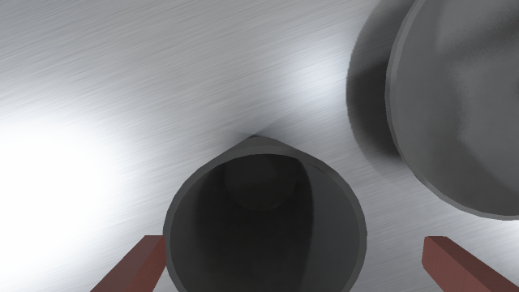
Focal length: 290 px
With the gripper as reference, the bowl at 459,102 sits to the right.
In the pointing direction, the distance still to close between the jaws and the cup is 9.2 centimetres.
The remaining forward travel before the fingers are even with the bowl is 11.3 centimetres.
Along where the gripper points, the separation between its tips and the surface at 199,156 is 11.2 centimetres.
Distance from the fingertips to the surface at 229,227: 9.0 centimetres.
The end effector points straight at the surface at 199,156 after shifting 5.4 centimetres left and 0.3 centimetres up.
